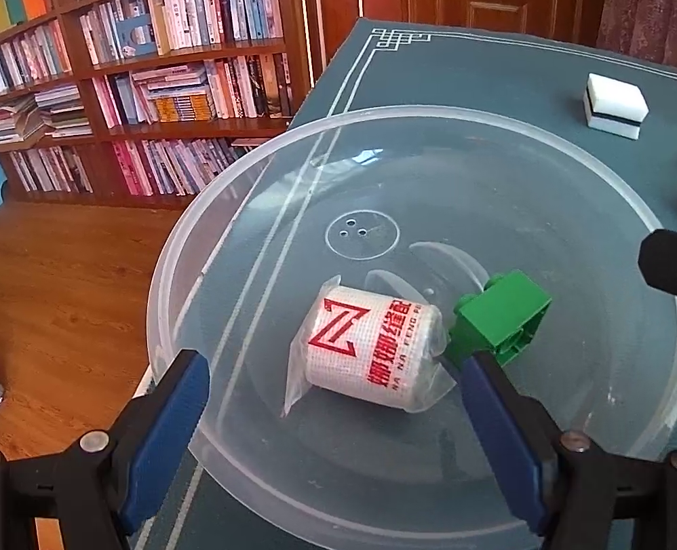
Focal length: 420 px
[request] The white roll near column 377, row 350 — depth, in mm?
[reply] 121 mm, roughly.
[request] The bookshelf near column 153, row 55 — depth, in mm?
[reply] 1054 mm, roughly.
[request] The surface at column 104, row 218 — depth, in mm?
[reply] 1457 mm, roughly.
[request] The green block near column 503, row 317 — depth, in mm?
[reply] 133 mm, roughly.
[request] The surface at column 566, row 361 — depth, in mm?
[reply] 150 mm, roughly.
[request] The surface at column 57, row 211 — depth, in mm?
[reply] 1525 mm, roughly.
